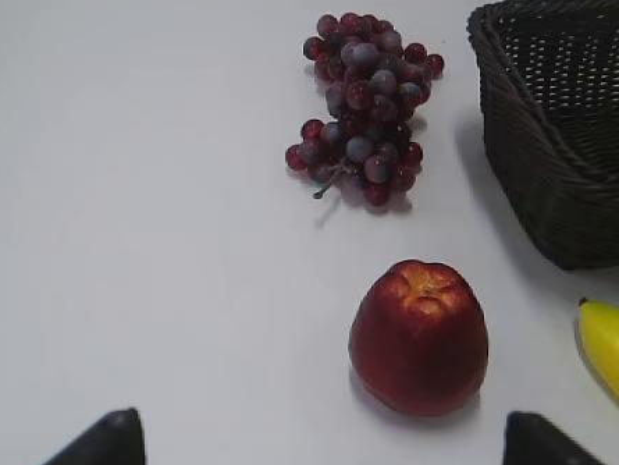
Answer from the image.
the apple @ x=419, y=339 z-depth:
33.3 cm.
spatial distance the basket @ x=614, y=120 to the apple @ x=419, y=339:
32.1 cm.
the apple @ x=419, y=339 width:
7.2 cm.
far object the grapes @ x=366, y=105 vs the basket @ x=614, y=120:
The basket.
